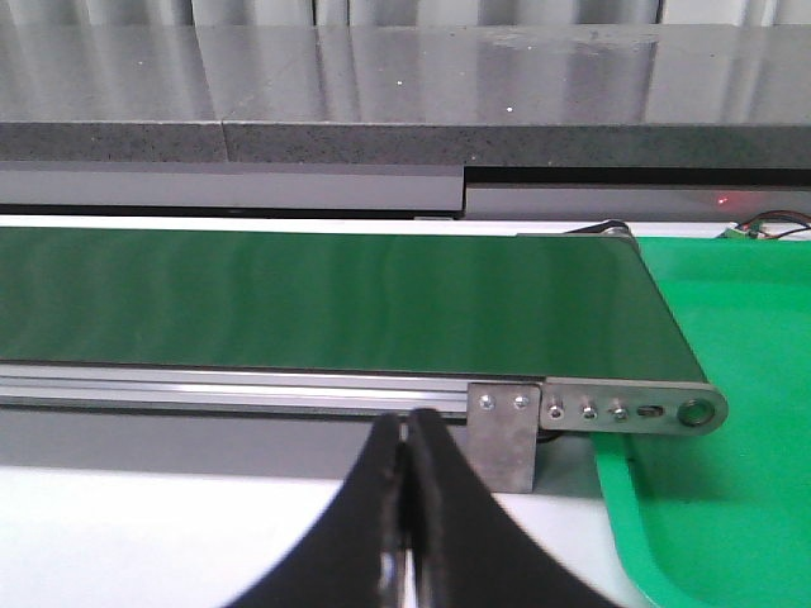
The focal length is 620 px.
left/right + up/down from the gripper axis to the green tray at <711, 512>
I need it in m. 0.144 right, then 0.132 down
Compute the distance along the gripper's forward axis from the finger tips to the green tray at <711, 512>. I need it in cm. 14.0
